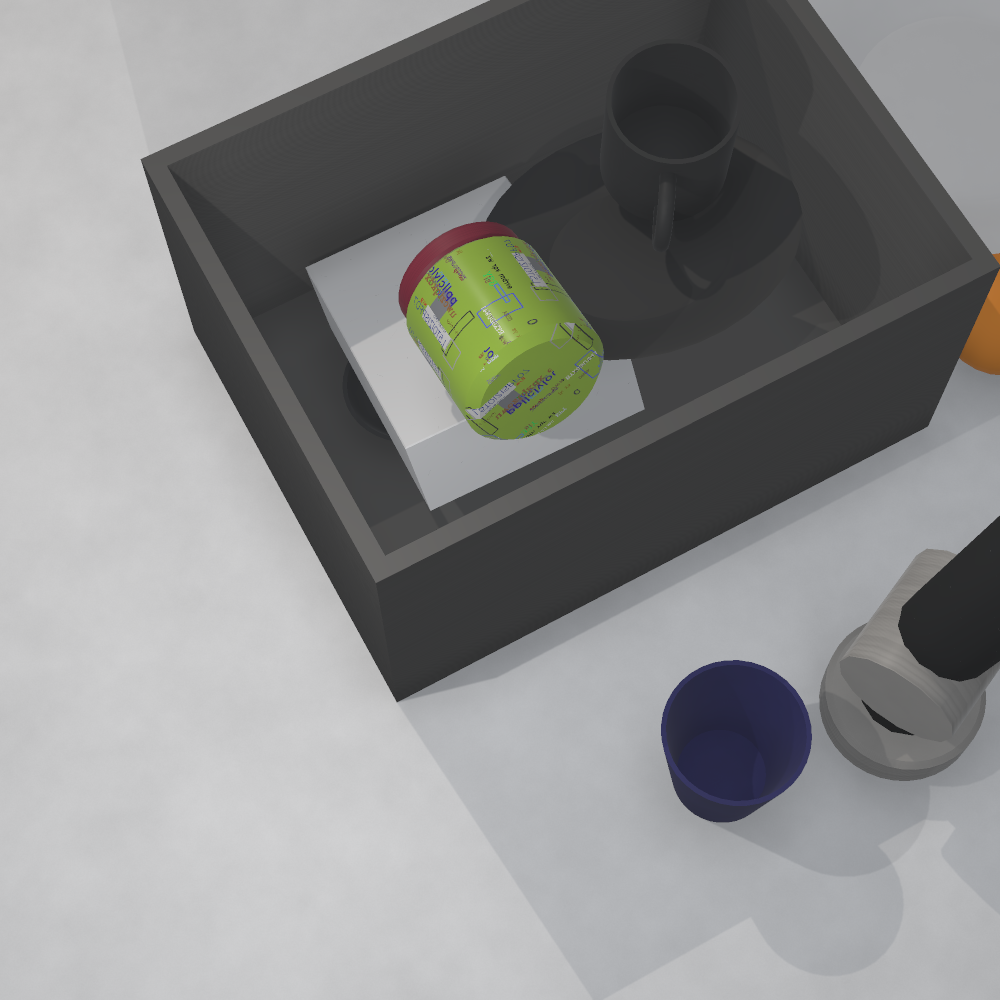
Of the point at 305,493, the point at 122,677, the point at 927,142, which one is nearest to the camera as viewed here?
the point at 305,493

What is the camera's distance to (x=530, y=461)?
1255 millimetres

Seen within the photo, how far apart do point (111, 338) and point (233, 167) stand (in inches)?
8.53

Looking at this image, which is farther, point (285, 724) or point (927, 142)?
point (927, 142)

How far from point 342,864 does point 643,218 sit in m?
0.44

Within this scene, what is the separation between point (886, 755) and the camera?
4.088ft

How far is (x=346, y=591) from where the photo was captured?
1263 mm

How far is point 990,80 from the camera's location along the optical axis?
146.7 cm

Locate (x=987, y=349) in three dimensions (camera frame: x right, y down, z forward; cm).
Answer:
(31.7, -9.8, 133.1)

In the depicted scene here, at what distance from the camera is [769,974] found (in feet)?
4.04

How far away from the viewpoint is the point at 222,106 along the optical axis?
4.812ft

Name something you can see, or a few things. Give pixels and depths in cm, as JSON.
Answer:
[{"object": "jar", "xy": [499, 331], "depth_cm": 112.0}]

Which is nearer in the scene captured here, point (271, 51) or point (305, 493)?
point (305, 493)

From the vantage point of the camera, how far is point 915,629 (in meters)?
1.12

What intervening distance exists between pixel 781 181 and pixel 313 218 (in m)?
0.30

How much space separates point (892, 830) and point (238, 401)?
49.8cm

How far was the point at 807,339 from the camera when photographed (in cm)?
139.0

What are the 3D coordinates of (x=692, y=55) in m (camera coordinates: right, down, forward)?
(0.114, -0.264, 1.217)
